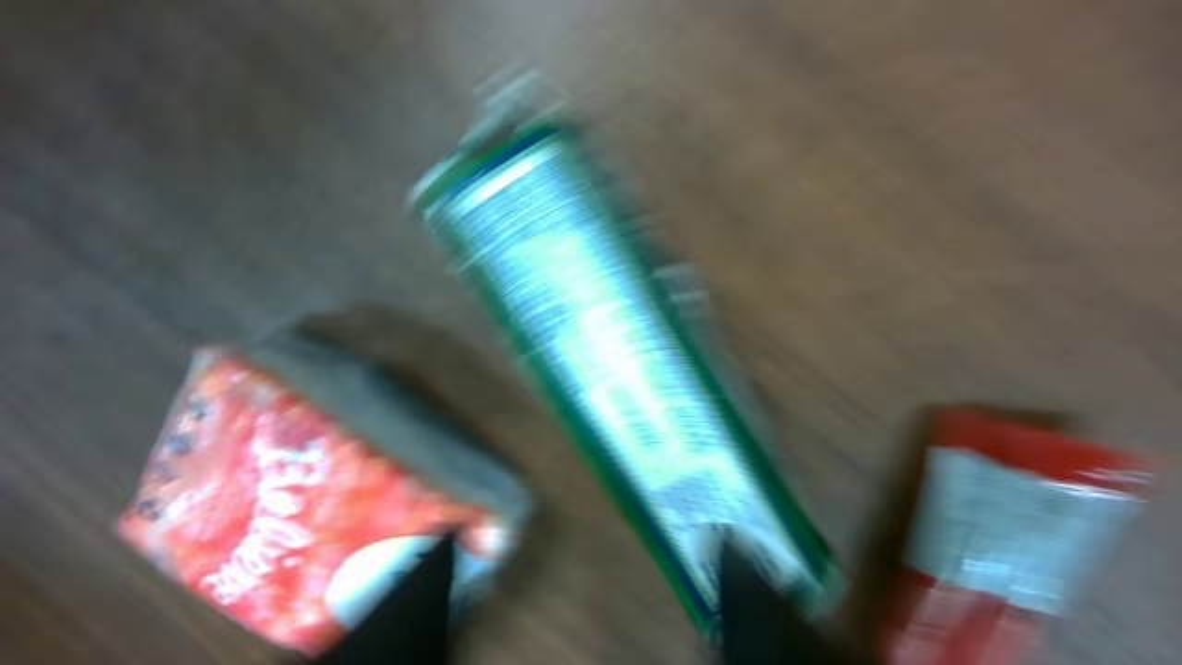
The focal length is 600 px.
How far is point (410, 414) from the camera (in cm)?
13.3
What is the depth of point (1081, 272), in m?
0.120
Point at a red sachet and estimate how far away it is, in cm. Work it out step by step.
Position in the image: (1031, 495)
Edges: (913, 531), (1084, 577)
Span in the image = sqrt((1084 - 913)^2 + (577 - 531)^2) = 177 px
Actual span ≈ 3.8 cm
Depth = focal length * actual span / span in the image = 600 * 3.8 / 177 = 12.9 cm
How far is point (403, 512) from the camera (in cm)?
11.4
